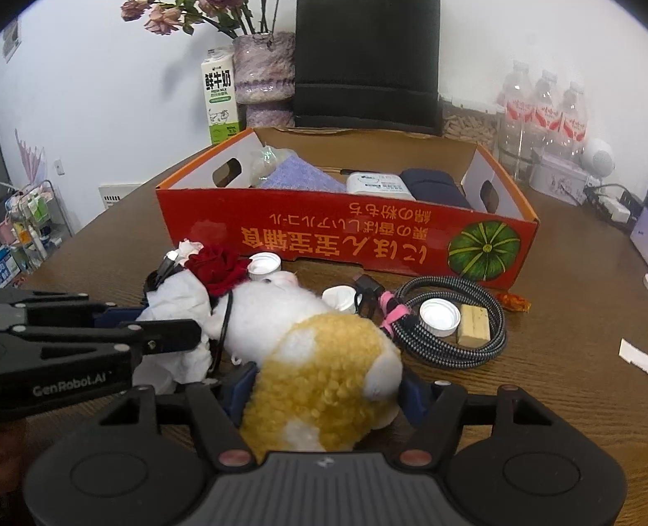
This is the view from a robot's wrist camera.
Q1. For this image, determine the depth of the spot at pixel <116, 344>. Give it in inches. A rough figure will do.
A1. 4 inches

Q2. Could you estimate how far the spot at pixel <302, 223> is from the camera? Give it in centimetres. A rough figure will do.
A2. 24 centimetres

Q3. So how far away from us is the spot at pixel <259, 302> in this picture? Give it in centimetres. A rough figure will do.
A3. 15 centimetres

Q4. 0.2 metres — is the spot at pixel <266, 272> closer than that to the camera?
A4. Nope

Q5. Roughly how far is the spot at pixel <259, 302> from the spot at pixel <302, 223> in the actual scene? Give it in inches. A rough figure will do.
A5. 4 inches

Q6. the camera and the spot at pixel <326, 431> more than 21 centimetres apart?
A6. Nope

